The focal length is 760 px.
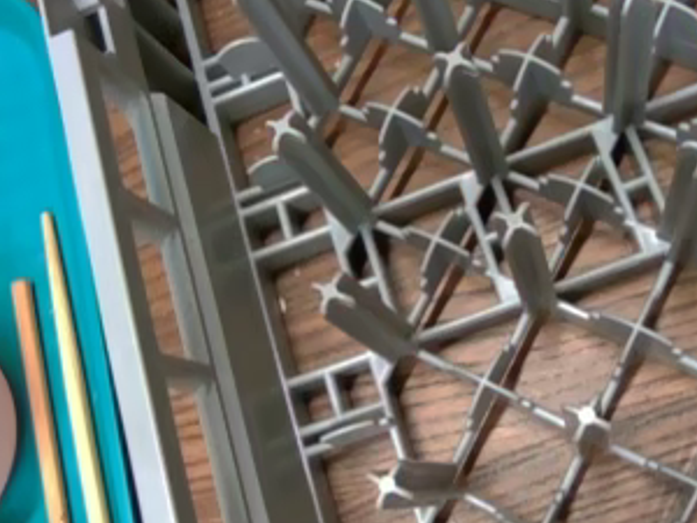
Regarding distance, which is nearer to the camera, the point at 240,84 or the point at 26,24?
the point at 240,84

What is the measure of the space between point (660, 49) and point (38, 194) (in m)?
0.275

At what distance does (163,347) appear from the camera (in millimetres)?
320

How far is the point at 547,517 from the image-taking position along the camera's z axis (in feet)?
0.823

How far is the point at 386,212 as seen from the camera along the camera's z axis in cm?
28.8

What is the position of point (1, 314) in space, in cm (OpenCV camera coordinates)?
(-14.9, 2.4, 34.8)

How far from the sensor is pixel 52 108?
0.376 metres

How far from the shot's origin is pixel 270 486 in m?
0.237

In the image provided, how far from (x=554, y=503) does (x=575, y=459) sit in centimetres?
1.7

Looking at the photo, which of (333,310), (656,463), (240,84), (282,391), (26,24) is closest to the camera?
(333,310)

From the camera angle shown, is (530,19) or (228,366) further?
(530,19)

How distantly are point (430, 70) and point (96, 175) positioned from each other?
14.4cm

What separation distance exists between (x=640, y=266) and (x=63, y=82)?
0.638 feet

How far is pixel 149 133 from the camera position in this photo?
0.886ft

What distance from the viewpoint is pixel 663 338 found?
9.64 inches

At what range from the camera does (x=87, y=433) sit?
0.305 m

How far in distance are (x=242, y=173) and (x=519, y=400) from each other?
14.6cm

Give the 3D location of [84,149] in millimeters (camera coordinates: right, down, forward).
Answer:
(-73, -31, 226)

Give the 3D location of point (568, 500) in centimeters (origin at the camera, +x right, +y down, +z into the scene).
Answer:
(7.8, 8.5, 25.4)

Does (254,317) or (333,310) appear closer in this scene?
(333,310)

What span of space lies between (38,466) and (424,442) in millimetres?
159

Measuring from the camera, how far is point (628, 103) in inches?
9.91

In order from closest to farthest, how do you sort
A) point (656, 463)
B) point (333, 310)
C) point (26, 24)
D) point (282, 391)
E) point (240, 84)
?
1. point (333, 310)
2. point (656, 463)
3. point (282, 391)
4. point (240, 84)
5. point (26, 24)
